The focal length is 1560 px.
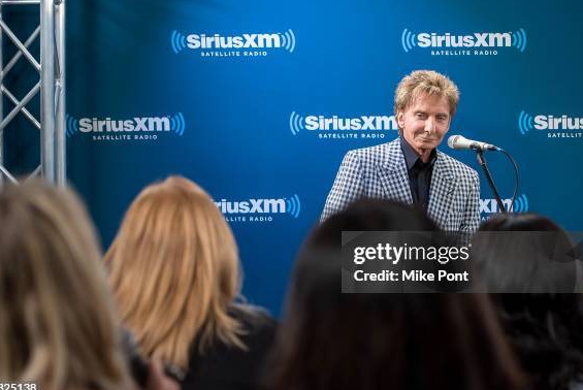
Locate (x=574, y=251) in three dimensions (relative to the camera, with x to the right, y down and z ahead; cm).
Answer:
(62, 12, 341)

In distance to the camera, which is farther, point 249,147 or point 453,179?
point 249,147

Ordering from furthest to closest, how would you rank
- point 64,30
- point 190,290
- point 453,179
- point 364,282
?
point 64,30, point 453,179, point 190,290, point 364,282

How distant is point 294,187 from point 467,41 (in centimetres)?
137

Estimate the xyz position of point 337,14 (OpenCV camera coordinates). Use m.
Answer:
(0.28, -1.09, 9.45)

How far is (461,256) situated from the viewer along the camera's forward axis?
2443mm

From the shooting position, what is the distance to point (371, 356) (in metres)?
1.82

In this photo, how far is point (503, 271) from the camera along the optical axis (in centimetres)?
325

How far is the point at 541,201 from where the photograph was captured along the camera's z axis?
9.48m

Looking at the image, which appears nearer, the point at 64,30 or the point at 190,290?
the point at 190,290

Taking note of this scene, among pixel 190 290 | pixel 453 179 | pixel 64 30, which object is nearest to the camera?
pixel 190 290

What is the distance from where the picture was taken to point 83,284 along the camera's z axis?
181 centimetres

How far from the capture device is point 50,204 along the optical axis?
181cm

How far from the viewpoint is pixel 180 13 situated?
9.55 metres

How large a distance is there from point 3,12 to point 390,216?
26.1 feet

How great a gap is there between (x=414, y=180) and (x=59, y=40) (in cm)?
309

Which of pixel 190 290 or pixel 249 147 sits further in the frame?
pixel 249 147

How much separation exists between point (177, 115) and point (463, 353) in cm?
783

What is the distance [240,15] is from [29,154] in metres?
1.58

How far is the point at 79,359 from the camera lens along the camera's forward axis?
185cm

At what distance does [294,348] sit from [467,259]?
597mm

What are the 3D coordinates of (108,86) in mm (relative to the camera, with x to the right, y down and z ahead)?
(-1129, -673, 9627)

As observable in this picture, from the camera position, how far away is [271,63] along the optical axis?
9490 millimetres
